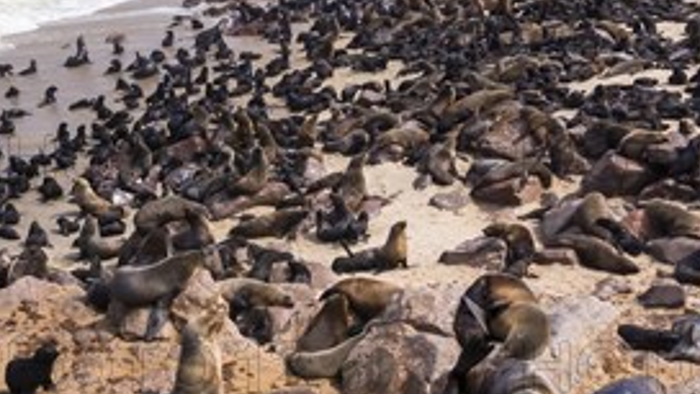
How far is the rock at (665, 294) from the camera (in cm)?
900.0
